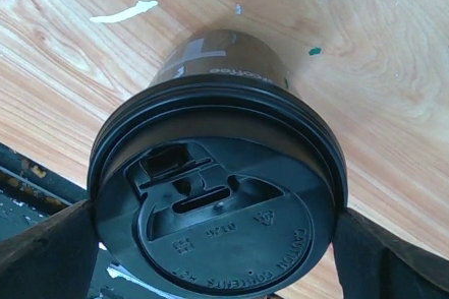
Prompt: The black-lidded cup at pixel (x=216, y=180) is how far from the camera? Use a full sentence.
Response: The camera sees the black-lidded cup at pixel (x=216, y=180) at a depth of 13 cm.

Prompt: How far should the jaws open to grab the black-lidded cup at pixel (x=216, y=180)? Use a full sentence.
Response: Width-wise, the black-lidded cup at pixel (x=216, y=180) comes in at 8 cm.

